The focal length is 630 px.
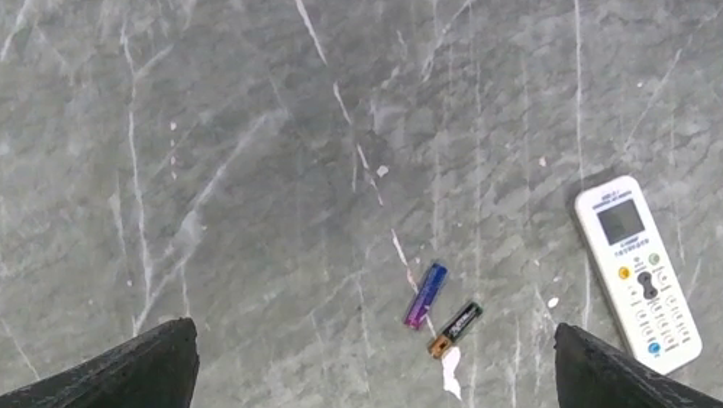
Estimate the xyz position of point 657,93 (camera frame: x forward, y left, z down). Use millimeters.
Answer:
(447, -214, -80)

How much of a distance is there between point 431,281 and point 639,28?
24.6cm

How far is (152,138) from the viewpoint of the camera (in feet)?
1.244

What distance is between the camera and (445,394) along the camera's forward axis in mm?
382

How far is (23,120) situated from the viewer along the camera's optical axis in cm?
36.8

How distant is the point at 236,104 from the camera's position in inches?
15.41

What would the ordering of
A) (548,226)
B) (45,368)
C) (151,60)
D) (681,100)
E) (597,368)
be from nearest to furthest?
1. (597,368)
2. (45,368)
3. (151,60)
4. (548,226)
5. (681,100)

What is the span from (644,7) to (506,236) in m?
0.204

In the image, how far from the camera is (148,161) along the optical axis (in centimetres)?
37.6

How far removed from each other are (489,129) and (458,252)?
86mm

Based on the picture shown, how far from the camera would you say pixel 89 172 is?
0.370 metres

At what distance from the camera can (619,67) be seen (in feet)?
1.458

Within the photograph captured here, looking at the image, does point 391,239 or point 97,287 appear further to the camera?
point 391,239

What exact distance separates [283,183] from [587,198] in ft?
0.637

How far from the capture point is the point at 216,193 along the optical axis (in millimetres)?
380

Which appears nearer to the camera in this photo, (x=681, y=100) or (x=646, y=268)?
(x=646, y=268)

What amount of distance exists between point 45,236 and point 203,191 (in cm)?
8.9

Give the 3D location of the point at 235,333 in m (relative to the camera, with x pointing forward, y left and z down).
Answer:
(0.367, 0.074, 0.077)

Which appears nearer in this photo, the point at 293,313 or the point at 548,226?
the point at 293,313

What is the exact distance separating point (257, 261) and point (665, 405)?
0.308 metres

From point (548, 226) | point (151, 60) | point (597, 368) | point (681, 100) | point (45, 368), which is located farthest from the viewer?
point (681, 100)

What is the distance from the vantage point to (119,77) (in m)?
0.382

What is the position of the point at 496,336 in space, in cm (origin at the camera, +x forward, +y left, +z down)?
(39.4, -8.7, 8.6)
